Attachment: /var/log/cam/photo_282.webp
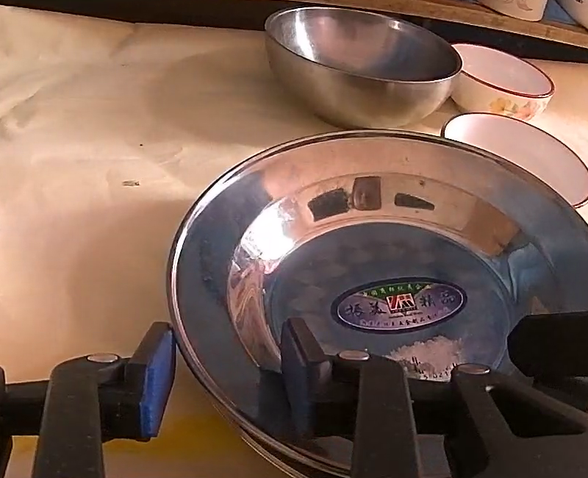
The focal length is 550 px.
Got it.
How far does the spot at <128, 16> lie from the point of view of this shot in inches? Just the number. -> 14.2
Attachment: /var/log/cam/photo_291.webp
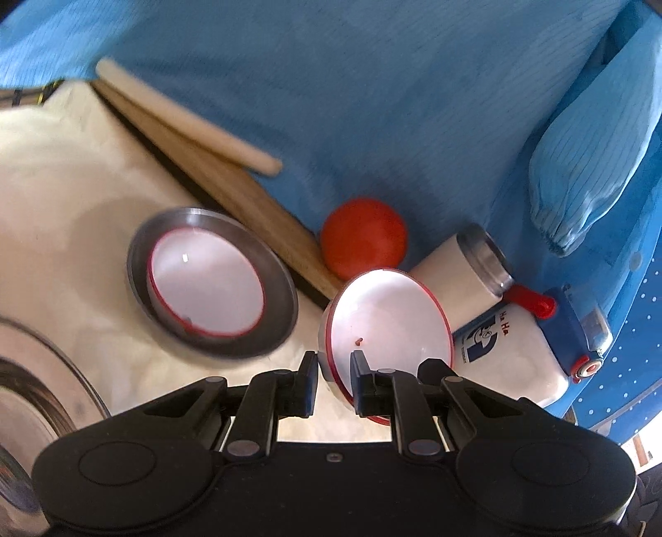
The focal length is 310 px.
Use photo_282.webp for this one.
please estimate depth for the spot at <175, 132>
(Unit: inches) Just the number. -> 11.9
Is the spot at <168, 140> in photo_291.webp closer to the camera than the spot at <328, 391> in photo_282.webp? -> no
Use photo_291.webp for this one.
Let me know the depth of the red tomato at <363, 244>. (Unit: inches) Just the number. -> 9.1
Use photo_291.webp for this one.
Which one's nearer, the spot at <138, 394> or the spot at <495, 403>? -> spot at <495, 403>
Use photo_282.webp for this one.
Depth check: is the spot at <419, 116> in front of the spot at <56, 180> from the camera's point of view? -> no
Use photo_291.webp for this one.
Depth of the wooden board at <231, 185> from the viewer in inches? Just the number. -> 9.7
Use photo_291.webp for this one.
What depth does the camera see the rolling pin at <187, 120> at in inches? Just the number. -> 8.7
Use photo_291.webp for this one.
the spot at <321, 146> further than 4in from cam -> yes
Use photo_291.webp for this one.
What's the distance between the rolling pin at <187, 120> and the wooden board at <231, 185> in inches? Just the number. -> 3.0
